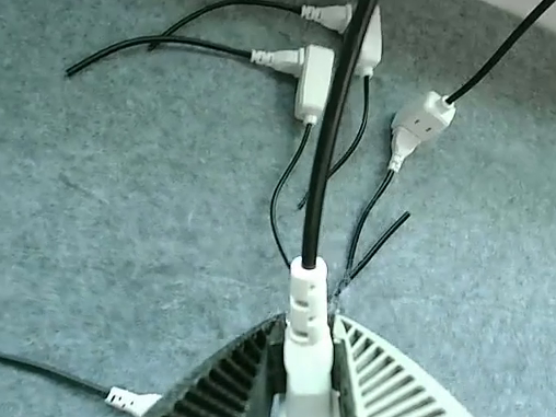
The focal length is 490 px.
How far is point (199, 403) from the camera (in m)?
0.097
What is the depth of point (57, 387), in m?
0.284
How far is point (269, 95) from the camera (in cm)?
37.2
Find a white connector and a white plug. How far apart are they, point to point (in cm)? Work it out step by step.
White connector: pixel (309, 416), depth ≈ 12.1 cm
White plug: pixel (424, 117), depth ≈ 39.0 cm
Gap across the image ≈ 17.2 cm
Depth gap = 39.0 − 12.1 = 26.9 cm
Distance = √(gap across the image² + depth gap²) = √(17.2² + 26.9²) = 31.9 cm
